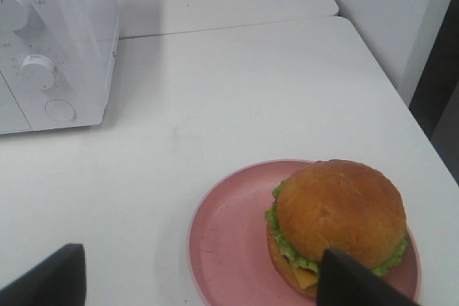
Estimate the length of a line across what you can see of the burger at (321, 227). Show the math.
True size ≈ 11.5 cm
Opposite edges: (268, 244), (402, 203)
Size in pixels = √((402 − 268)² + (244 − 203)²) = 140 px
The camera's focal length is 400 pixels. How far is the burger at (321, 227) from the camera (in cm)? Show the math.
Depth = focal length × true size ÷ size in pixels = 400 × 11.5 ÷ 140 = 32.9 cm
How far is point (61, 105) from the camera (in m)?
0.500
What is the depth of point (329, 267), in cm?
10.9
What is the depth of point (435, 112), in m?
1.144
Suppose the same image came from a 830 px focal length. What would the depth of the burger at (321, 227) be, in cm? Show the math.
Depth = focal length × true size ÷ size in pixels = 830 × 11.5 ÷ 140 = 68.2 cm
